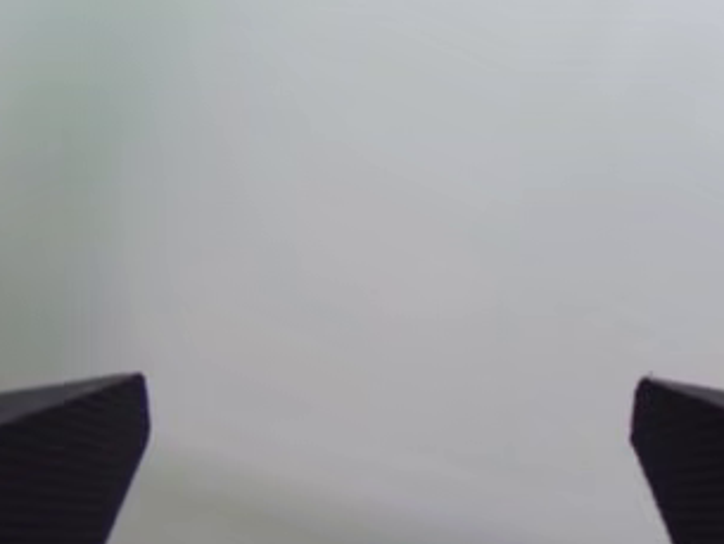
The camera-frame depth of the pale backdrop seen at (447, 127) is 57 centimetres.
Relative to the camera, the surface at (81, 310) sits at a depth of 59 centimetres.
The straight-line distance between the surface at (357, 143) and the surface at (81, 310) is 24 centimetres.
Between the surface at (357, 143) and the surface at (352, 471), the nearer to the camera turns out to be the surface at (357, 143).
